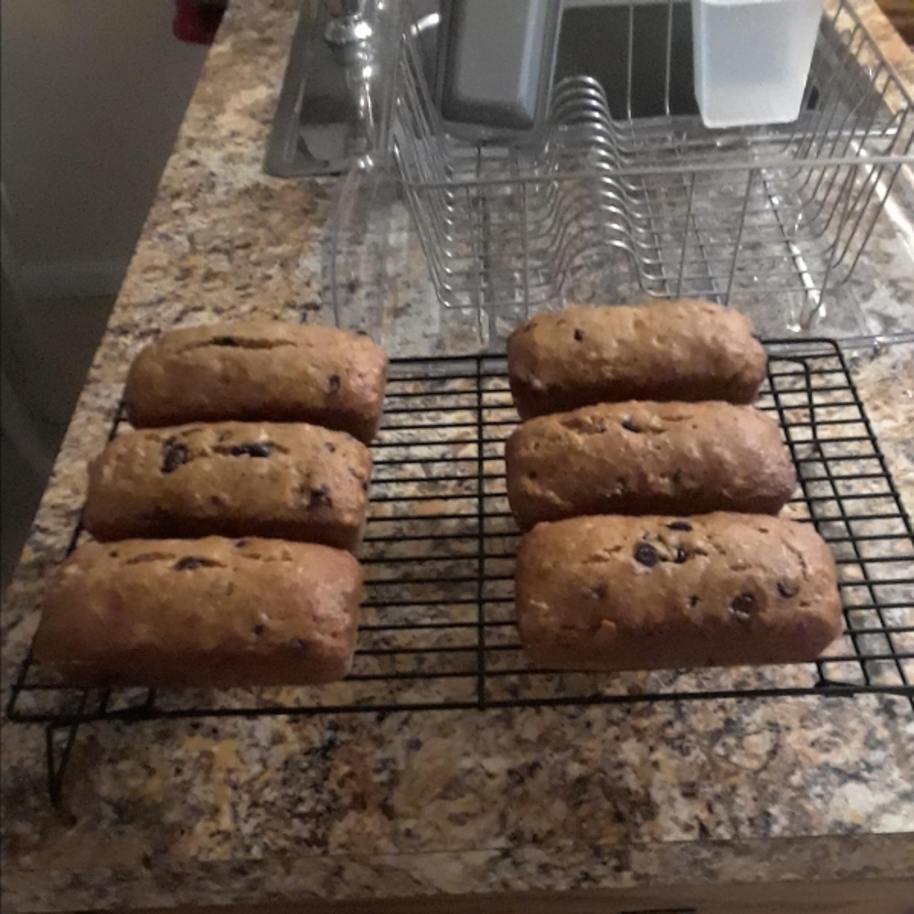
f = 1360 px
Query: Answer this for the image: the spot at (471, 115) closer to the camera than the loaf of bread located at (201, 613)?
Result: No.
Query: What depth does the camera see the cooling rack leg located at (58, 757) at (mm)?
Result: Somewhere near 620 mm.
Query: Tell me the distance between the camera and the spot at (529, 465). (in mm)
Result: Estimated at 632 mm.
